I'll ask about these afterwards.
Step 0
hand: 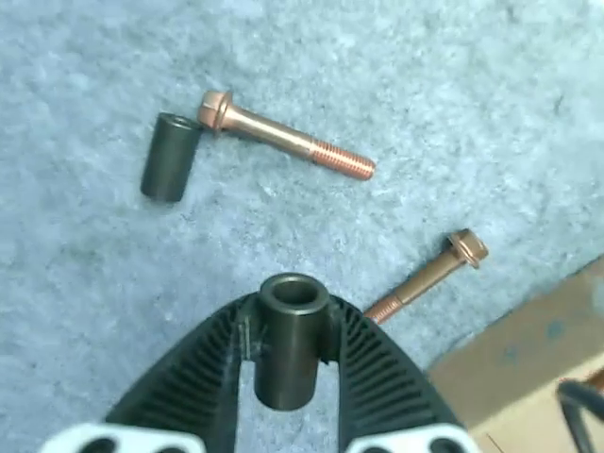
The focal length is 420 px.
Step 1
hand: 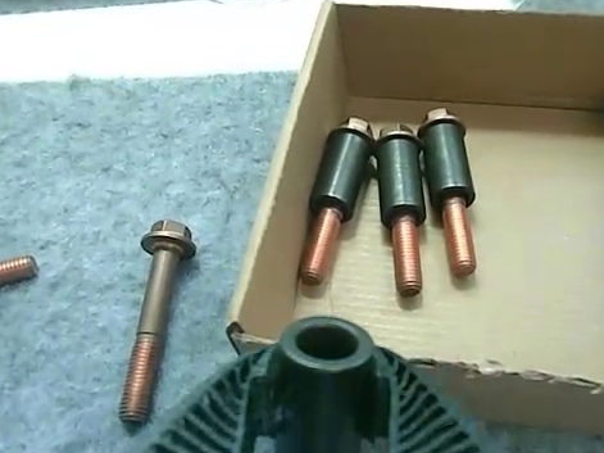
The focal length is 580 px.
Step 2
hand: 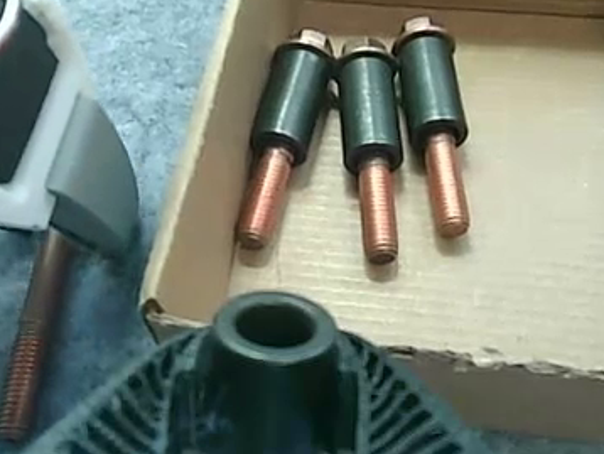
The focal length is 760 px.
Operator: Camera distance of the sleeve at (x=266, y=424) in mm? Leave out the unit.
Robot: 113
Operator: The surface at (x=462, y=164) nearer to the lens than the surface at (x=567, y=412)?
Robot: No.
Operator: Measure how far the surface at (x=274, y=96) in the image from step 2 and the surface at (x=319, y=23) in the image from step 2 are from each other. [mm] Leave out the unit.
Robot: 54
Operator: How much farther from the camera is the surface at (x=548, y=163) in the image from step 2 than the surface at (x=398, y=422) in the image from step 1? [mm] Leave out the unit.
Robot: 139
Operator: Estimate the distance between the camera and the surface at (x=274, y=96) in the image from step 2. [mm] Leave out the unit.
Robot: 233
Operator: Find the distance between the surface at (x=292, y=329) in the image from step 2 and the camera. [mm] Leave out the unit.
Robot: 121
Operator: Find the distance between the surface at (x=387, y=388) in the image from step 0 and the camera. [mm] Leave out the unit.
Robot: 89
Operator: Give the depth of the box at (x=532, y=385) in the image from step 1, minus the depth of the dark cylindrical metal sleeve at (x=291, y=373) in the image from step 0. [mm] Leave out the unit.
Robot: 33
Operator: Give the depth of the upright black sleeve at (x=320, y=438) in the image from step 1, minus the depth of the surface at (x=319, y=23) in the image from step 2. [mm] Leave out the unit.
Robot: -163
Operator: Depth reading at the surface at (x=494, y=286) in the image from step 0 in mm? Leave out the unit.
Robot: 210
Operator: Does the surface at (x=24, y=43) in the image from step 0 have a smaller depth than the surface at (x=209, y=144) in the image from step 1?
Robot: Yes.
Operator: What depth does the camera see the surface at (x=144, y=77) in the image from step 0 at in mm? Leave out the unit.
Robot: 177
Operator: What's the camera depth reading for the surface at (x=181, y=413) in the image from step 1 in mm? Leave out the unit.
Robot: 96
